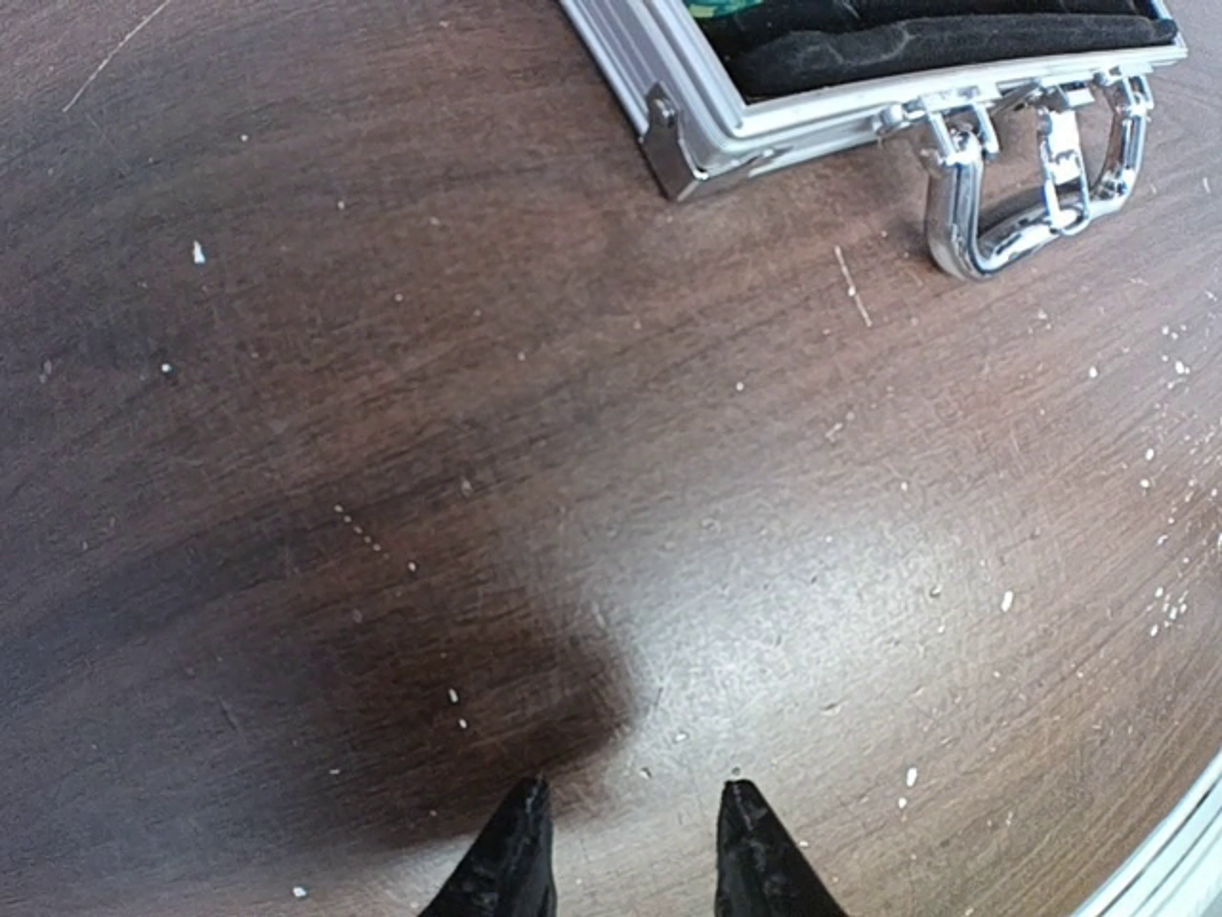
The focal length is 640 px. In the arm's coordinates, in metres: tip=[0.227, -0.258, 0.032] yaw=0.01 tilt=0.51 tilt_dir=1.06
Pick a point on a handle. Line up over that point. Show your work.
Handle: pixel (1020, 174)
Going straight down, the gripper lands at: (599, 752)
Offset right in the image ≈ 0.116 m
Offset up in the image ≈ 0.138 m
Image right, in the arm's axes = (cos(yaw), sin(yaw)) = (cos(0.01), sin(0.01)) = (1.000, 0.010)
Image up, in the arm's axes = (-sin(yaw), cos(yaw)) = (-0.010, 1.000)
Move = offset right × image right + offset up × image up = 0.116 × (1.000, 0.010) + 0.138 × (-0.010, 1.000) = (0.115, 0.139) m
Target = tip + move = (0.227, -0.258) + (0.115, 0.139) = (0.342, -0.119) m
Distance to move = √(0.115² + 0.139²) = 0.180 m
Lined up before moving (within 0.02 m)? 0.180 ≥ 0.02, so no
